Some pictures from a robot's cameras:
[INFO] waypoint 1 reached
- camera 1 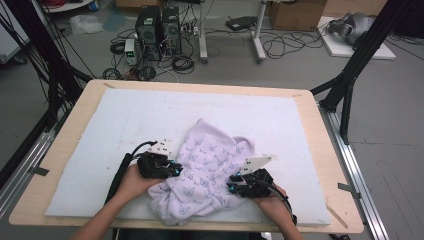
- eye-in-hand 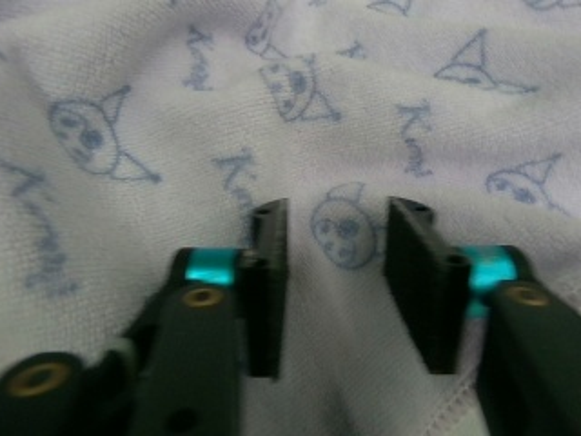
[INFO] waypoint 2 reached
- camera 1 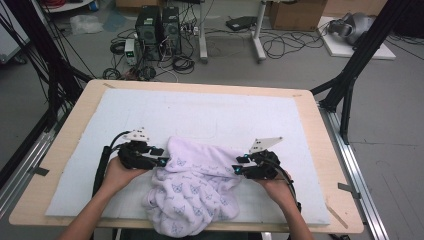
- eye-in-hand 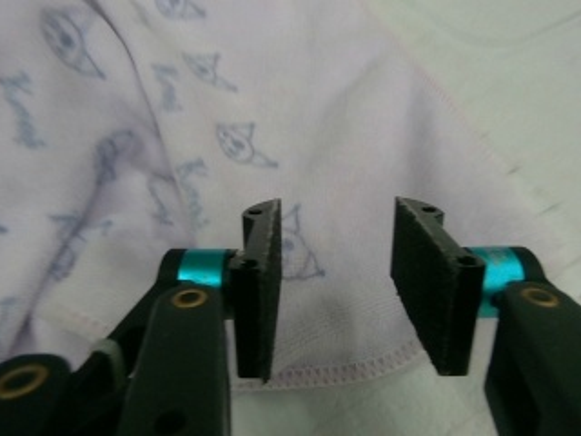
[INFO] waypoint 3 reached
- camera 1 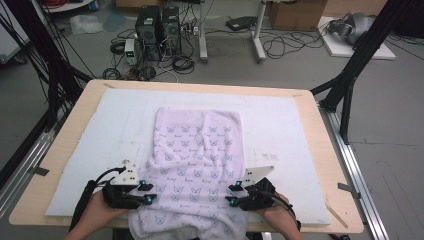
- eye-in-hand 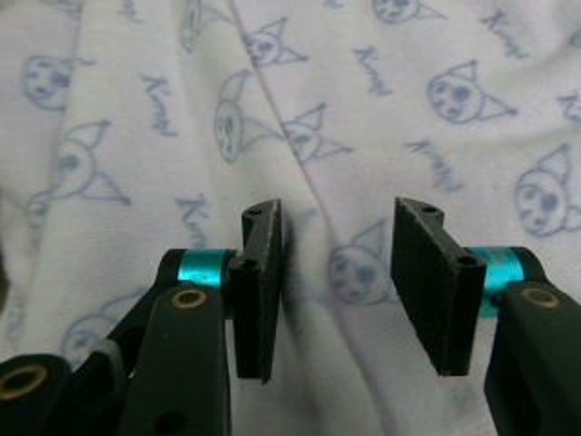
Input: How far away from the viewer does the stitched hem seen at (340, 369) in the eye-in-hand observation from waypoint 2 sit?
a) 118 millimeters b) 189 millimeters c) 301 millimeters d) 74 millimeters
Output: a
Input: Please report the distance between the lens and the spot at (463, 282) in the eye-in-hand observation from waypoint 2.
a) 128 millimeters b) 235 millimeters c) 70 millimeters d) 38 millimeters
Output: c
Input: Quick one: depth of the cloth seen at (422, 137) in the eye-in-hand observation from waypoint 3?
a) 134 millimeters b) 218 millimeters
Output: a
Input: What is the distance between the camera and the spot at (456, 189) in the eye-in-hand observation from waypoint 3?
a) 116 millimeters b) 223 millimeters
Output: a
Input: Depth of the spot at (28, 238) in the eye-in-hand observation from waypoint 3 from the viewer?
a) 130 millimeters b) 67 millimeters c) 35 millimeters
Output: a
